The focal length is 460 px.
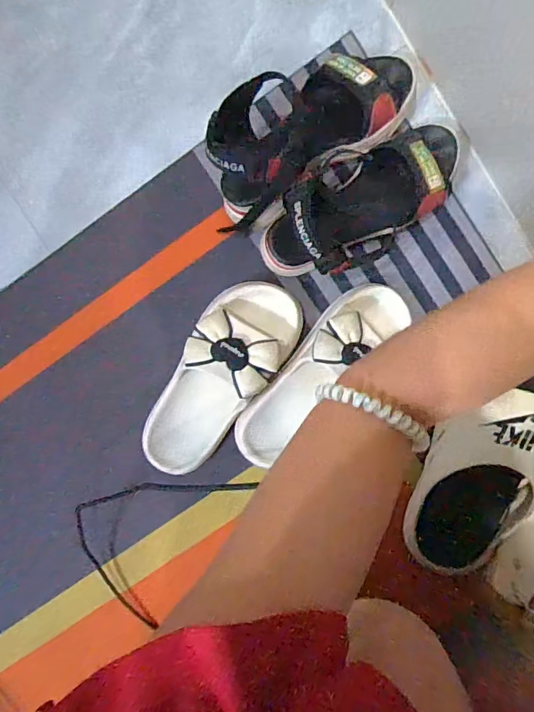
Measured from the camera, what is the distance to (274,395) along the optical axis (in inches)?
19.89

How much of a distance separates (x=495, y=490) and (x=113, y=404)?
435 mm

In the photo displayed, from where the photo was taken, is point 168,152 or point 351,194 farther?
point 168,152

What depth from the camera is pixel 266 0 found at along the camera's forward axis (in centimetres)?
52.2

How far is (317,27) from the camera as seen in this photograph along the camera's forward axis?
1.743 ft

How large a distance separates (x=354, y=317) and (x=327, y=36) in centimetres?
33.3

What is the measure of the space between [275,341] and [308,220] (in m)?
0.137

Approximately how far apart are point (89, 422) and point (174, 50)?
1.418ft

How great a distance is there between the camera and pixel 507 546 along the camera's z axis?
1.691ft

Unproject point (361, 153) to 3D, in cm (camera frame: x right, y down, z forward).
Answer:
(10.0, -21.6, 49.3)

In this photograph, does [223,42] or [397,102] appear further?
[223,42]

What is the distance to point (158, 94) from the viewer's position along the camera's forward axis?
53.2 cm

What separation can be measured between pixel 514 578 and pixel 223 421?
0.364 m

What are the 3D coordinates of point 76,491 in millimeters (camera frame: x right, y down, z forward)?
(-204, 145, 496)

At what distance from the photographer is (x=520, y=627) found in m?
0.496

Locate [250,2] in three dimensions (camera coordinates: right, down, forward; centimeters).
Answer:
(-1.9, -39.9, 52.4)

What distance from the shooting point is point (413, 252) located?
531 millimetres

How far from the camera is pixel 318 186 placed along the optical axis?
496 millimetres

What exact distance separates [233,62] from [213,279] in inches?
10.31

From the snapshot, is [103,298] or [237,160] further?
[103,298]

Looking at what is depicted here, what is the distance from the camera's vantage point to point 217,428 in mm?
511
